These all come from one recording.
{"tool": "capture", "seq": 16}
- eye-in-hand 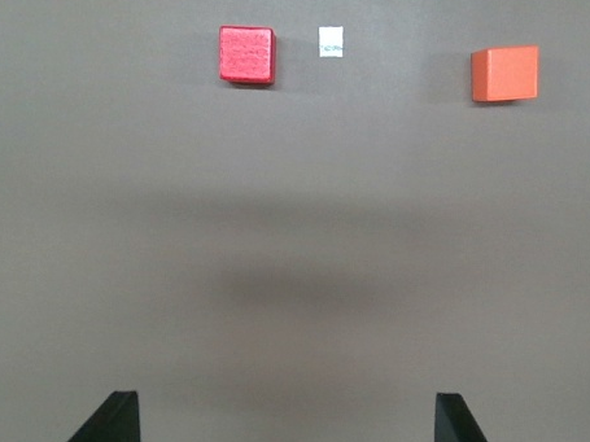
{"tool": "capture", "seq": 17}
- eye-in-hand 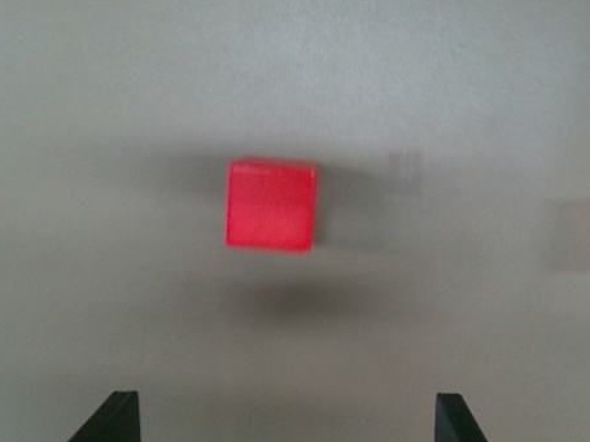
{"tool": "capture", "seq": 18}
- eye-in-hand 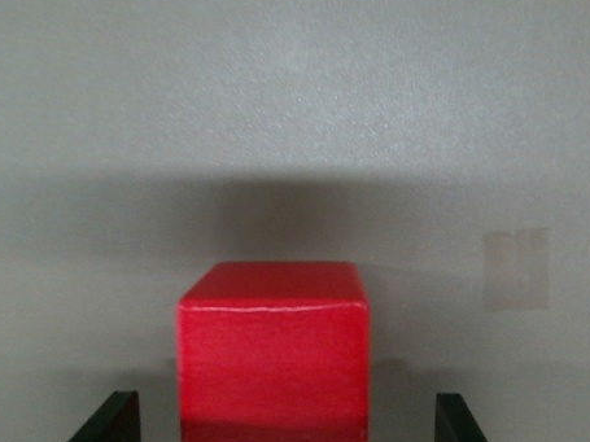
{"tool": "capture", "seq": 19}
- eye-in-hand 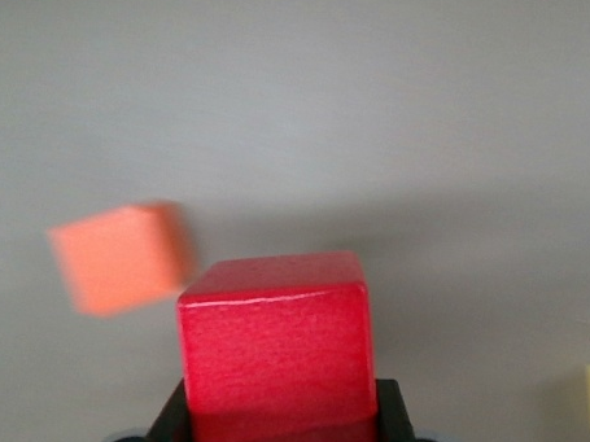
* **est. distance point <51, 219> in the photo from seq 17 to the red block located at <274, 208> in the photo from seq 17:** 16.3 cm
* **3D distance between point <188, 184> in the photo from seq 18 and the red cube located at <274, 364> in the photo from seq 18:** 7.3 cm
